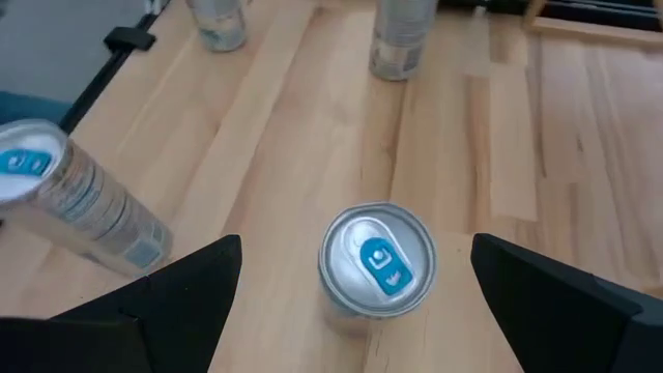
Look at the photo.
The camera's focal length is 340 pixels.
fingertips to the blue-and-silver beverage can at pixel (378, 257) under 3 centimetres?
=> No
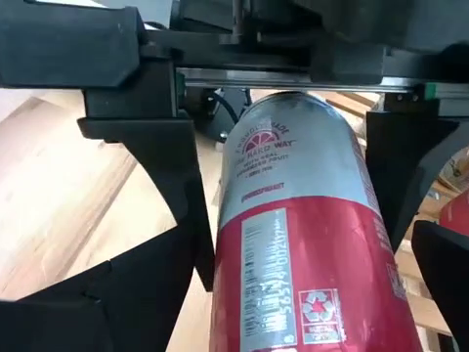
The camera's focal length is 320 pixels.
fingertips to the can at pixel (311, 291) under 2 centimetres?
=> No
